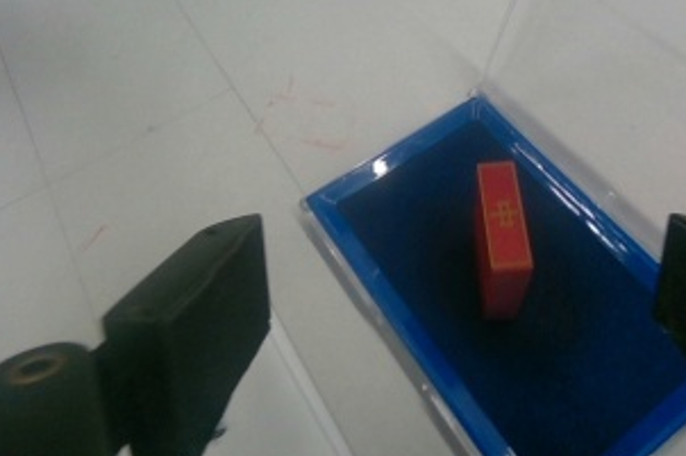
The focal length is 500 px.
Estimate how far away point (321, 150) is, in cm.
21.5
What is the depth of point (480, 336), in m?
0.155
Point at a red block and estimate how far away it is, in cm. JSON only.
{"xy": [507, 266], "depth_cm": 12.3}
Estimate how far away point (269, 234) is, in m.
0.197
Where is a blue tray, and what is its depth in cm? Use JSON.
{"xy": [569, 389], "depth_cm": 14.6}
